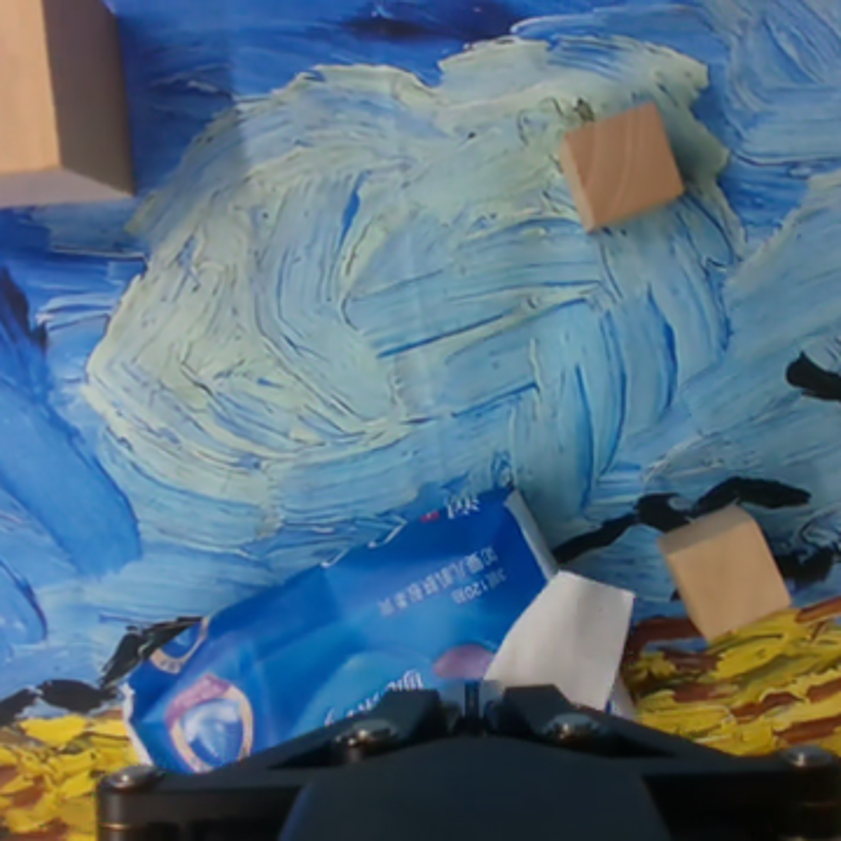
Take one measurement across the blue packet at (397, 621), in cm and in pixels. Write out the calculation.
Actual span ≈ 13.8 cm
Edge pixels: (137, 739), (548, 554)
Span in the image = √((548 - 137)² + (739 - 554)²) = 451 px
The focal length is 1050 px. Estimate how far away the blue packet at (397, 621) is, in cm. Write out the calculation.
Distance from the camera = focal length × actual span / span in the image = 1050 × 13.8 / 451 = 32.1 cm
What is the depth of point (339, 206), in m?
0.350
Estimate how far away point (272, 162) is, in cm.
34.8
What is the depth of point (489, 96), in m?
0.348
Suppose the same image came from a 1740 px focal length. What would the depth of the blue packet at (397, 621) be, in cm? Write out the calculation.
Distance from the camera = focal length × actual span / span in the image = 1740 × 13.8 / 451 = 53.2 cm
